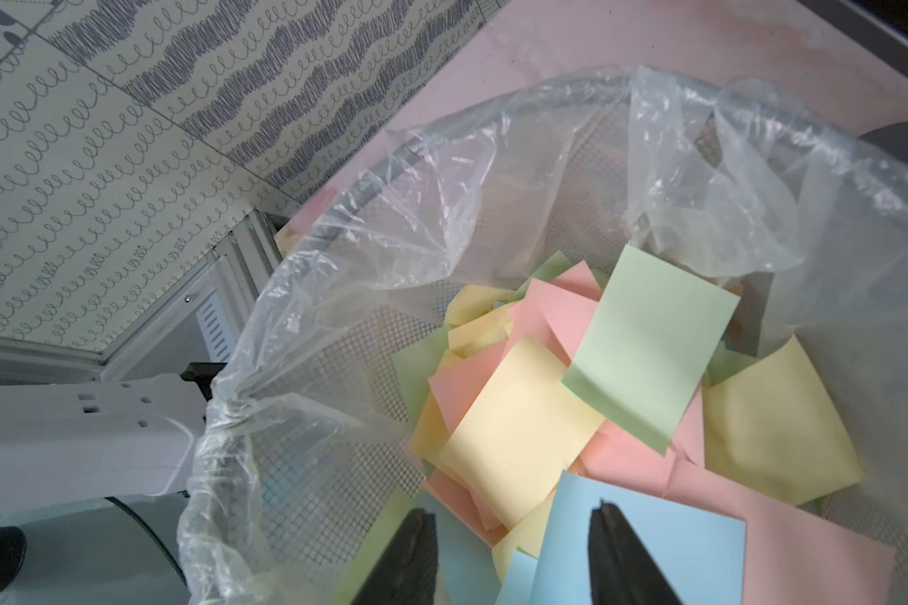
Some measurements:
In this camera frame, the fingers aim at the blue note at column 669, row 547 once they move down.
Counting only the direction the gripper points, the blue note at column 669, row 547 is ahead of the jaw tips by 4 cm.
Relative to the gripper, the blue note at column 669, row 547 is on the right.
